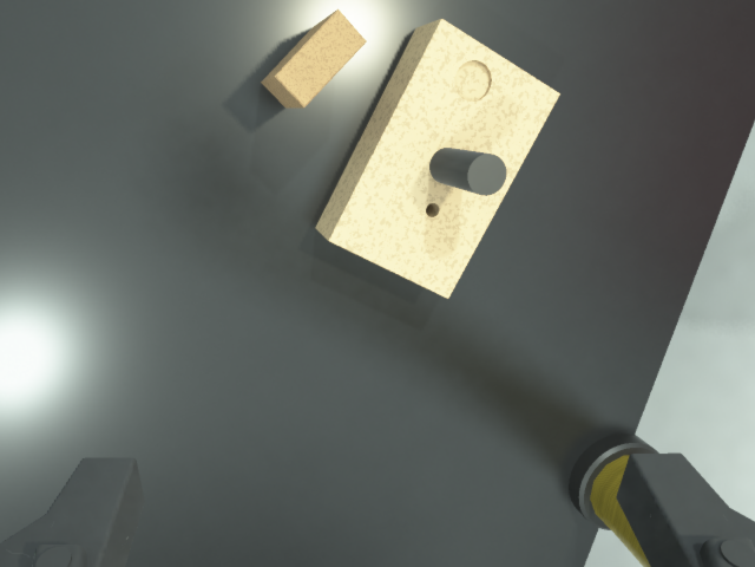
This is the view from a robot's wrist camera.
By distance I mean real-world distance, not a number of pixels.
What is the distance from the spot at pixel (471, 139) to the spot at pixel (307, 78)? 12.9 cm
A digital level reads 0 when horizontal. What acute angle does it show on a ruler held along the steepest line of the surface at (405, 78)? 89 degrees
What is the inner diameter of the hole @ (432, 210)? 1.0 cm
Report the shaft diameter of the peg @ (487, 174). 2.5 cm
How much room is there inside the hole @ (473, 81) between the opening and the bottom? 0.4 cm
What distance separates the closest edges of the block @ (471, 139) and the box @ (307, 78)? 4.3 cm
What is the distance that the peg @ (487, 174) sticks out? 6.6 cm
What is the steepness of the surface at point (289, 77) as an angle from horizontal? 0 degrees
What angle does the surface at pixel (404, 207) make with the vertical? 90 degrees
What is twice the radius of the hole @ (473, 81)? 2.6 cm
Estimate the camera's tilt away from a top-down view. 22 degrees
